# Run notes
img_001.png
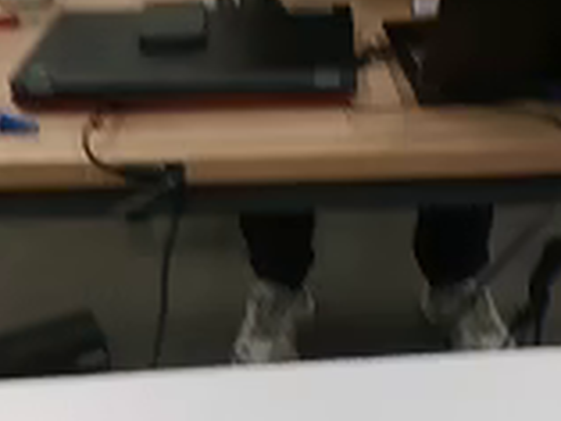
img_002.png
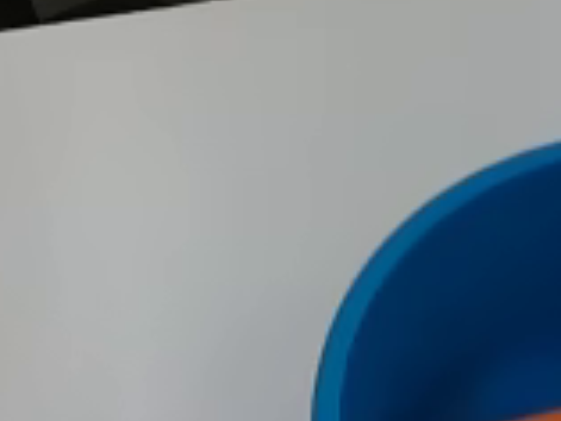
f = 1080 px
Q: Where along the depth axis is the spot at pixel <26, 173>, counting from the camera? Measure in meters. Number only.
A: 0.46
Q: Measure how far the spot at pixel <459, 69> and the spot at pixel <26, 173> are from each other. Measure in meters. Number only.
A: 0.19
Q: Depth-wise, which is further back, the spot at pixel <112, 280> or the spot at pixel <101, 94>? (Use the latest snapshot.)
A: spot at pixel <101, 94>
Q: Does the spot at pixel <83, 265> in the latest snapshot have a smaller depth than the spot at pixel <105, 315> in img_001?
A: yes
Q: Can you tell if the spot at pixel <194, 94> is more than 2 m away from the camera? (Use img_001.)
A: no
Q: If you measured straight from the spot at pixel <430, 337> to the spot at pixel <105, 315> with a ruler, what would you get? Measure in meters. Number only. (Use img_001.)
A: 0.65
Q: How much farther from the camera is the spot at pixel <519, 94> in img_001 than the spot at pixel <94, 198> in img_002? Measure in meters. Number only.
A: 0.69
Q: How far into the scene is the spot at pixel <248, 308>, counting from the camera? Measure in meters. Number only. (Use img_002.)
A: 0.40
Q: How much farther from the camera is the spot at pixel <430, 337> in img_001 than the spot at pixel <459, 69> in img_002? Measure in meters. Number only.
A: 1.56
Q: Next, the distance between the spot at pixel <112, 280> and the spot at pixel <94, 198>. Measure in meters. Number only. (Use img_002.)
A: 0.05
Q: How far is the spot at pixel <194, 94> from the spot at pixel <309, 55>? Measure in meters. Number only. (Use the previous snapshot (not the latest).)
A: 0.14
